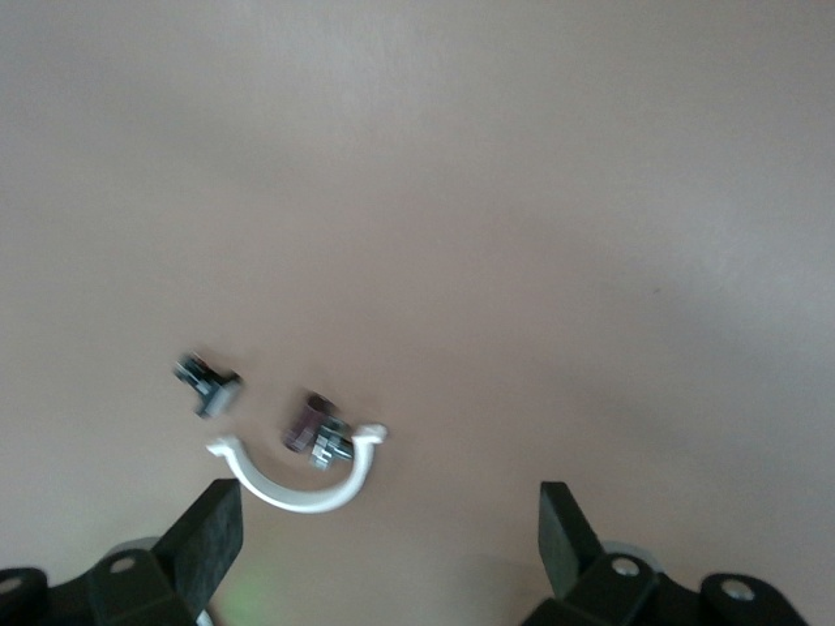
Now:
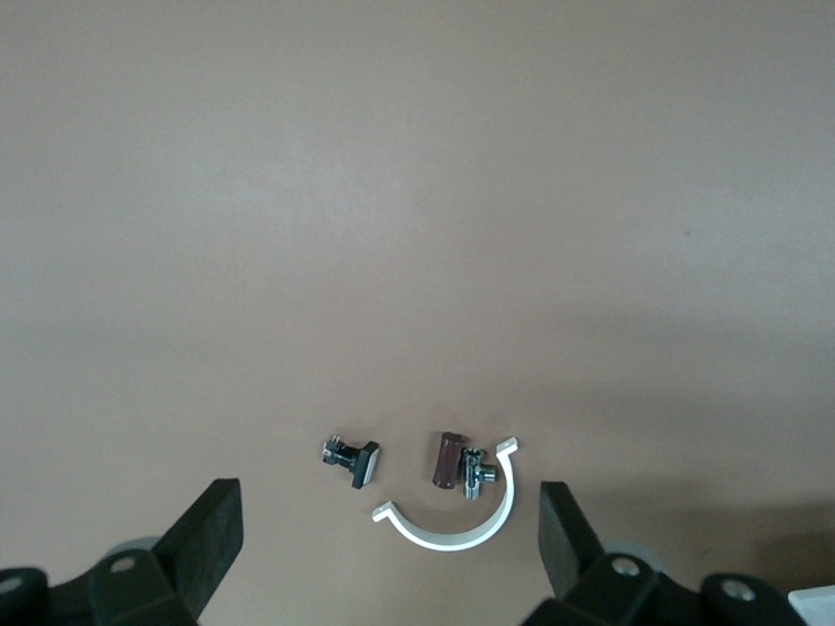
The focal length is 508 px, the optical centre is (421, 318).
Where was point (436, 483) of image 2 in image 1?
[285, 440]
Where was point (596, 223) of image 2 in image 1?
[563, 238]
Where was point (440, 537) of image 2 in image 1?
[275, 490]
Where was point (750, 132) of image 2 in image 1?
[785, 205]
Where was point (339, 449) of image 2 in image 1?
[197, 369]
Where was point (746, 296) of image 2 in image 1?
[686, 382]
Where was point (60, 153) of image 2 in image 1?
out of view
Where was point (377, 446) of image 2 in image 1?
[239, 381]
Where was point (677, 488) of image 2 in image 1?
[528, 533]
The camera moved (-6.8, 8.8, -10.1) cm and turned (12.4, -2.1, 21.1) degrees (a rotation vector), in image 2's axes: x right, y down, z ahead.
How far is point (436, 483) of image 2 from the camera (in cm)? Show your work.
Same point in image 1: (285, 440)
Lens distortion: small
Without the rotation = (285, 440) rotated by (-12.4, 2.1, -21.1) degrees = (371, 603)
Parallax in y = 603 − 483 = 120 px
Pixels from centre = 603 − 318 = 285 px
Depth = (focal length × move down − pixels from centre × move ahead) / parallax = (508 × 8.8 − 285 × (-10.1)) / 120 = (4470.4 − (-2878.5)) / 120 = 7348.9 / 120 = 61.2 cm
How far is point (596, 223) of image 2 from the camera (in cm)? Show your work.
Same point in image 1: (563, 238)
Lens distortion: small
Without the rotation = (563, 238) rotated by (-12.4, 2.1, -21.1) degrees = (562, 297)
Parallax in y = 297 − 223 = 74 px
Pixels from centre = 297 − 318 = -21 px
Depth = (focal length × move down − pixels from centre × move ahead) / parallax = (508 × 8.8 − (-21) × (-10.1)) / 74 = (4470.4 − 212.1) / 74 = 4258.3 / 74 = 57.5 cm
